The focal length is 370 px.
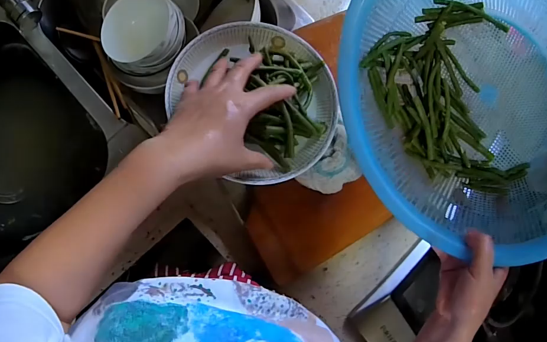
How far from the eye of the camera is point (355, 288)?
1.617ft

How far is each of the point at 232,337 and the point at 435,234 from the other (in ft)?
0.69

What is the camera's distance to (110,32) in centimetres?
46.1

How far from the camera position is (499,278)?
285mm

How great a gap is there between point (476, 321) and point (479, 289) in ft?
0.10

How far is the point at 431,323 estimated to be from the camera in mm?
322

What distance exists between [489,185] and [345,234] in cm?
19.8

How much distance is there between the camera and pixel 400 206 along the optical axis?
0.34 meters

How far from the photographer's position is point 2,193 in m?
0.47

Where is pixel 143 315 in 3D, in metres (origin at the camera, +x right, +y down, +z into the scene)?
(-0.092, 0.104, 0.236)

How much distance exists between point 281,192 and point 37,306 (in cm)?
29.3

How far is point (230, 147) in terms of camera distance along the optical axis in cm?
32.1

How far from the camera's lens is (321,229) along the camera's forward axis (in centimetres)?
44.5

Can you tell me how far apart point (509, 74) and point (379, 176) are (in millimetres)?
204

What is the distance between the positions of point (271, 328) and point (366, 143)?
197 millimetres

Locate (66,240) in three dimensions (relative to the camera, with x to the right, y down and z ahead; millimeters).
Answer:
(-164, 54, 252)

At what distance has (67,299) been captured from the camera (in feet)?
0.83

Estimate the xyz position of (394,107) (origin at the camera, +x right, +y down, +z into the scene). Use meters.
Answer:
(0.137, -0.072, 0.387)
